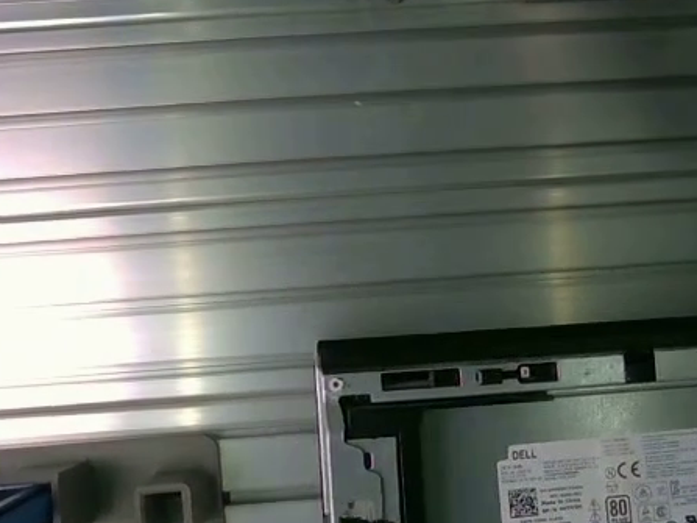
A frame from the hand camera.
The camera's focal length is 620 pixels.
Point (334, 128) from point (11, 441), distance? I need it in mm.
274 mm.
Does point (254, 487) lie beyond 700 mm of the camera?
No.
How far is point (254, 487) away from point (339, 459)? I need it in mm.
185 mm.
Is point (11, 441) further back in the scene than point (339, 459)?
Yes.
